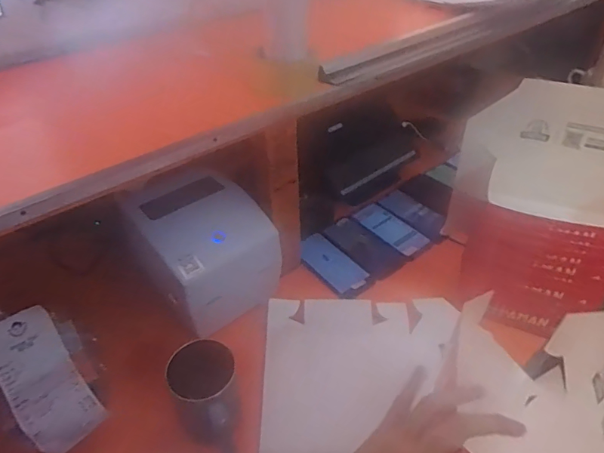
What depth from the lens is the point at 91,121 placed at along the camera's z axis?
0.924 m

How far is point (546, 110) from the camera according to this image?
0.605m

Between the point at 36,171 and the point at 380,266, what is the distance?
70.5 cm

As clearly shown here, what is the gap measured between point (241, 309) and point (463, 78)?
0.977 metres

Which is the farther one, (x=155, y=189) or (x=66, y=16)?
(x=66, y=16)

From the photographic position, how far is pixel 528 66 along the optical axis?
131.9 cm

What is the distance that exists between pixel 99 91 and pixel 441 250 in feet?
2.491

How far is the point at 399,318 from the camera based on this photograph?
715mm

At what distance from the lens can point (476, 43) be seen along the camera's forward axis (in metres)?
0.860

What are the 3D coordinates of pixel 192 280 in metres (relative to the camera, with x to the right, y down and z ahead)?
(-0.152, 0.075, 0.613)

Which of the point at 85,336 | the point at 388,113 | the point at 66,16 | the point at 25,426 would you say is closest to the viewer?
the point at 25,426

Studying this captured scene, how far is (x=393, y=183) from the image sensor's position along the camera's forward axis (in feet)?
3.223

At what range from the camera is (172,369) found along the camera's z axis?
54.3 centimetres

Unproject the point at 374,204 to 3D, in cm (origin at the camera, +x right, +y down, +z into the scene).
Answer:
(15.3, -4.6, 94.3)

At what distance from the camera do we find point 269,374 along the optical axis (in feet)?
2.159

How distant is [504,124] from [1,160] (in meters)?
0.854

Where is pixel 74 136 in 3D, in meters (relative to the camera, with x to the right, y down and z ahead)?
(-0.454, -0.180, 0.886)

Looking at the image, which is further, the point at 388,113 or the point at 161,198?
the point at 388,113

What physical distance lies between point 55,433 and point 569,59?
151.3 cm

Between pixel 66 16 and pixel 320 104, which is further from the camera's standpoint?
pixel 66 16

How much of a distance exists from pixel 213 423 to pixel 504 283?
1.505ft

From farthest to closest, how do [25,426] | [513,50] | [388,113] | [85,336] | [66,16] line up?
[513,50] > [388,113] > [66,16] > [85,336] > [25,426]

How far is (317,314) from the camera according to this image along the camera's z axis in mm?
719
